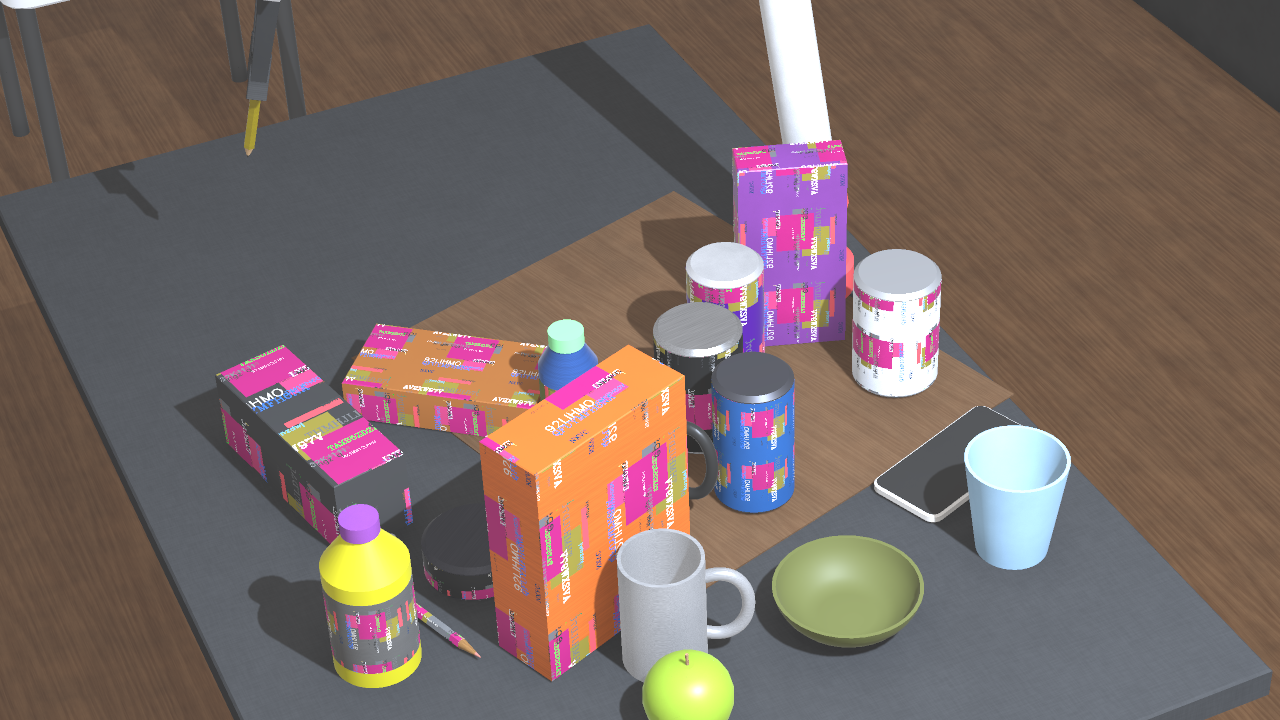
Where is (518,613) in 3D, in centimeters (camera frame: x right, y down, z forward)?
(-9.1, 19.1, 190.2)

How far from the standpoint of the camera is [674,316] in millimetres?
2095

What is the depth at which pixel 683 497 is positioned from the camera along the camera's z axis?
1944 millimetres

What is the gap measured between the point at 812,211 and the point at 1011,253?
1735 millimetres

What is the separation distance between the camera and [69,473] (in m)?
3.505

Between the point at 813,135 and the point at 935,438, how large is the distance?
0.286 m

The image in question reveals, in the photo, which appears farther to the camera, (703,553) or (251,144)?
(251,144)

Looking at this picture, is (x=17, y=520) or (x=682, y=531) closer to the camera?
(x=682, y=531)

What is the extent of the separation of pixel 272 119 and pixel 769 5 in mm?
2241

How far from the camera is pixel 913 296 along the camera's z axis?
2.109m

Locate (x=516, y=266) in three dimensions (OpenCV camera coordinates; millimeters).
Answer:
(-115, -87, 2355)

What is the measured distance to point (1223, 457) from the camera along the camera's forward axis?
343.9 centimetres

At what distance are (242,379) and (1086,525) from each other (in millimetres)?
705

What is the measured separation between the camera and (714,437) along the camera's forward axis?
203.8 cm

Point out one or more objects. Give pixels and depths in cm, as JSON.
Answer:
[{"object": "box", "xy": [442, 380], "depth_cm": 215.5}]

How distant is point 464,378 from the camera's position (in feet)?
7.074

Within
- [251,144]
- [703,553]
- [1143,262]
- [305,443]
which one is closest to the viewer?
[703,553]

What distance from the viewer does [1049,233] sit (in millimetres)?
3878
